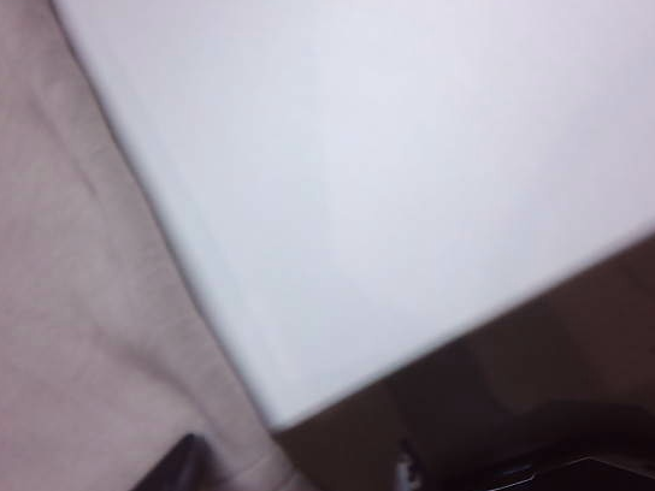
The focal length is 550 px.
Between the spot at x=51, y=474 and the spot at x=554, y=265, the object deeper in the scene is the spot at x=51, y=474.
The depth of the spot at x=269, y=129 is 108 mm.
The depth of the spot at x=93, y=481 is 136 mm.
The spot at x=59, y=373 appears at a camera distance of 144 mm.
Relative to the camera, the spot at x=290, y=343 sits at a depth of 109 mm.
